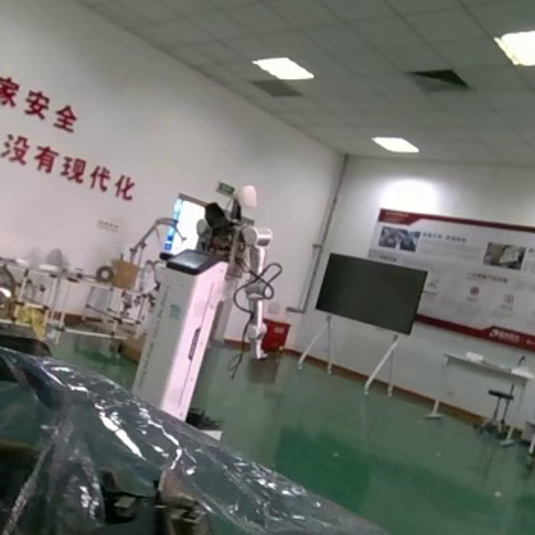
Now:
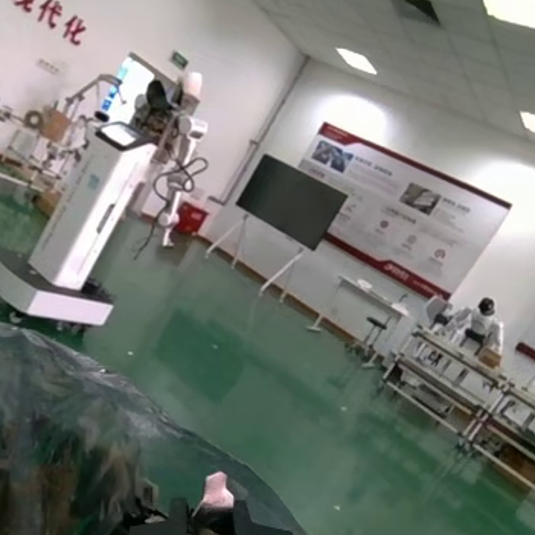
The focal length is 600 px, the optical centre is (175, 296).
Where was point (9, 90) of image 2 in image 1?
[77, 254]
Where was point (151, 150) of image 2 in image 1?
[223, 267]
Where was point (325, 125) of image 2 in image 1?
[383, 212]
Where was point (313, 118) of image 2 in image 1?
[369, 208]
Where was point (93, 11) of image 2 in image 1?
[139, 166]
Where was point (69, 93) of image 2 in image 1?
[132, 244]
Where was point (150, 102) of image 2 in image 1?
[211, 225]
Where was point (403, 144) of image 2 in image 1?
[468, 208]
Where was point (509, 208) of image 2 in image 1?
out of view
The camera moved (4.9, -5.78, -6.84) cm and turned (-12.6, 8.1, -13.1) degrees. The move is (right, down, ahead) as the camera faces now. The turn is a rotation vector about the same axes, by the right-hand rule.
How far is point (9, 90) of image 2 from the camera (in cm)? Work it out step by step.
Same point in image 1: (77, 254)
Lens distortion: small
Without the rotation = (77, 254) rotated by (12.6, -8.1, 13.1) degrees = (10, 81)
Disparity in y = 81 − 90 = -9 px, too small to triangulate
Estimated depth ≈ 762.1 cm
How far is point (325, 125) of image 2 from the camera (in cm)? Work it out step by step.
Same point in image 1: (383, 212)
Lens distortion: small
Without the rotation = (383, 212) rotated by (12.6, -8.1, 13.1) degrees = (328, 120)
Disparity in y = 120 − 125 = -5 px, too small to triangulate
Estimated depth ≈ 973.8 cm
